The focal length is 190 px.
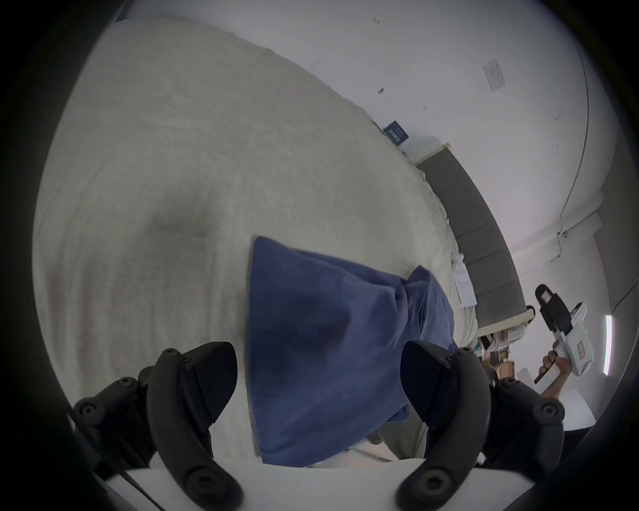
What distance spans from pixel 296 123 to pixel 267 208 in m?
0.168

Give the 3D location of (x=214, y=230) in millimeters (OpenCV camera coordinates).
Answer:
(-68, -17, 109)

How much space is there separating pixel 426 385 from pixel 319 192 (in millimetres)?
194

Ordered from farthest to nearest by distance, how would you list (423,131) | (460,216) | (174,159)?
1. (423,131)
2. (460,216)
3. (174,159)

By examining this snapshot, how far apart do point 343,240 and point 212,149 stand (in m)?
0.156

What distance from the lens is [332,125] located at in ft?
1.032

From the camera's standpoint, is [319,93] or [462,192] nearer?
[319,93]

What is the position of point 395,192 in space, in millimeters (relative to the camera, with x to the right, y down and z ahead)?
(187, -157, 425)

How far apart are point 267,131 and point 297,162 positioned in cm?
5.1

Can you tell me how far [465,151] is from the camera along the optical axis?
1.123 metres

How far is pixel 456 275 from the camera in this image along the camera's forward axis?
0.692 meters

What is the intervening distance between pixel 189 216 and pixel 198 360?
0.085 m

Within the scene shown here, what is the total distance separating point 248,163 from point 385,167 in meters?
0.423

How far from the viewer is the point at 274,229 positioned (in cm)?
14.3

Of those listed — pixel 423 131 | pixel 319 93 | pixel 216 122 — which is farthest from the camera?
pixel 423 131

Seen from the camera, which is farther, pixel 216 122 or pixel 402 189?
pixel 402 189

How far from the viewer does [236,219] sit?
0.400ft

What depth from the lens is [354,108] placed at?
0.609 metres

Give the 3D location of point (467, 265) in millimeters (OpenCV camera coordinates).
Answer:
(736, 47, 758)

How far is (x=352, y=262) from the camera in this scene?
0.195m

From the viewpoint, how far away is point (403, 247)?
331 mm

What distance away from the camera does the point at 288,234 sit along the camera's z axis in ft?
0.495

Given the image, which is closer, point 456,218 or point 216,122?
point 216,122
